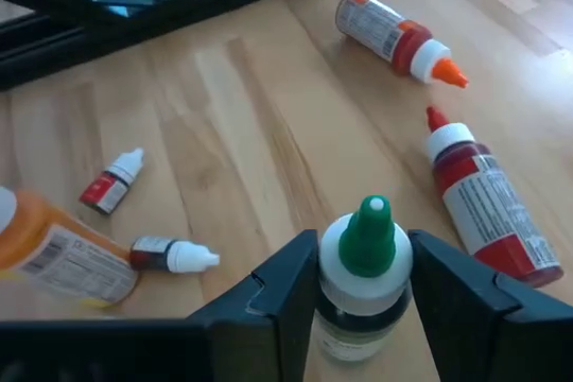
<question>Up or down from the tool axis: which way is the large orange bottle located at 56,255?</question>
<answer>down</answer>
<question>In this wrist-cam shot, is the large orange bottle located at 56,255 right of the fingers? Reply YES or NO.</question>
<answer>NO</answer>
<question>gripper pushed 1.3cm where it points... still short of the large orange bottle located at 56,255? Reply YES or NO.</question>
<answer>YES</answer>
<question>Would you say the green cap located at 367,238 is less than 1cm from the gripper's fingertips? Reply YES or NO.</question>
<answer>NO</answer>
